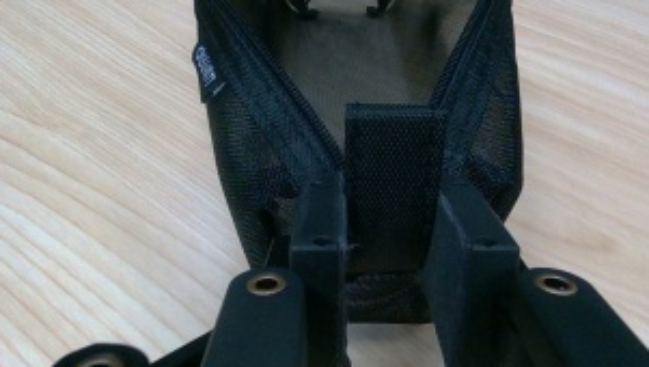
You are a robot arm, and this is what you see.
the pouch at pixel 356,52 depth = 24.3 cm
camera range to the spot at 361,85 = 22.7 cm
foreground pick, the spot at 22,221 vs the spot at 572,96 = the spot at 22,221
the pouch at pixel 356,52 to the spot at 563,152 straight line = 11.2 cm
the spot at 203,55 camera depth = 12.7 cm
